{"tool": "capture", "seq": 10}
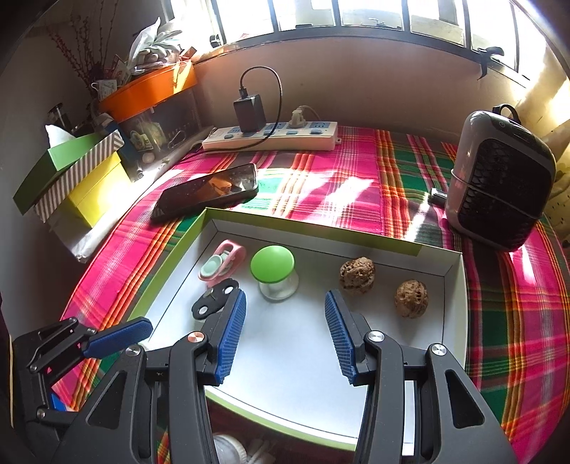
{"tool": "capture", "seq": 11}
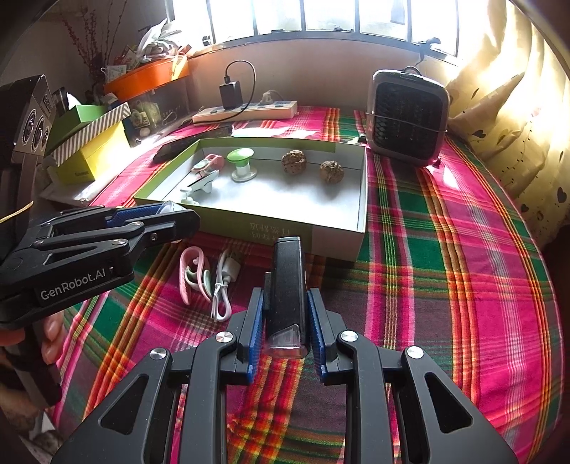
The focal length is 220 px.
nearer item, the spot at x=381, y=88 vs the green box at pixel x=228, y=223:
green box at pixel x=228, y=223
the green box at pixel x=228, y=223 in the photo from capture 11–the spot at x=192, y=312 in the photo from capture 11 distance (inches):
3
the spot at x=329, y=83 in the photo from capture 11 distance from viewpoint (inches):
18
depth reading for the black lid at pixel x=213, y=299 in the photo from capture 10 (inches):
6
